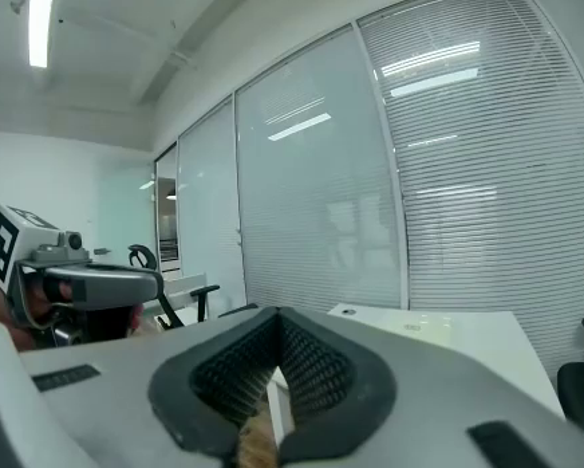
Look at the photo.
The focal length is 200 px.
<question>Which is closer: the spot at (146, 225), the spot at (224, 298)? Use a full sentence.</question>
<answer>Of the two, the spot at (146, 225) and the spot at (224, 298), the one nearest the camera is the spot at (224, 298).</answer>
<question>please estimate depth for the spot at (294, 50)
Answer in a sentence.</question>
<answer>The distance from the camera to the spot at (294, 50) comes out to 1.01 m.</answer>
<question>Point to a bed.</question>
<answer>I don't see the bed anywhere in the frame.</answer>
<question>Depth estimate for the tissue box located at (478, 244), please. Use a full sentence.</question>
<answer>This image doesn't seem to have a tissue box in it.</answer>
